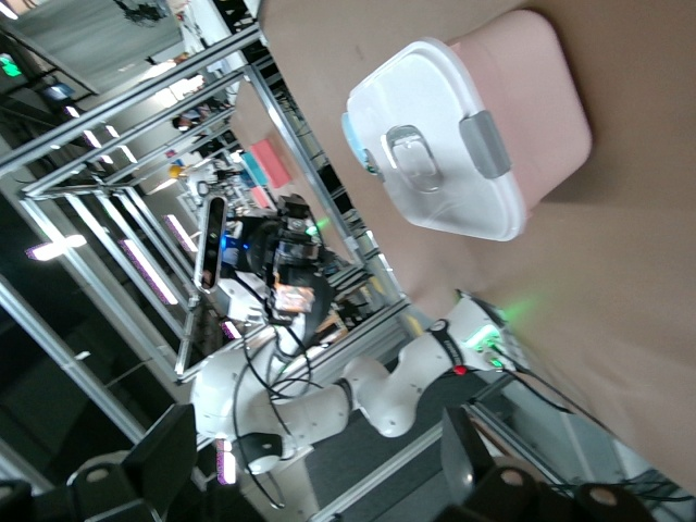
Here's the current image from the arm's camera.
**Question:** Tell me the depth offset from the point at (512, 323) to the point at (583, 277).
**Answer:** around -32.8 cm

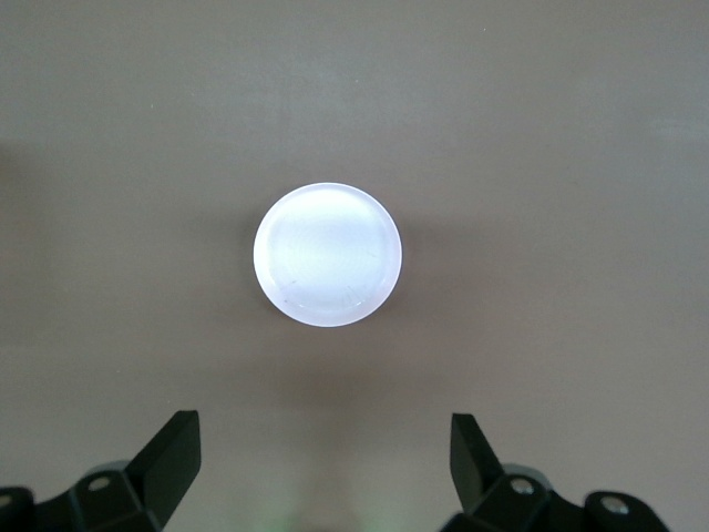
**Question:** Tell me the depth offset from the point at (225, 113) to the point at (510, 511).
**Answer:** around -40.7 cm

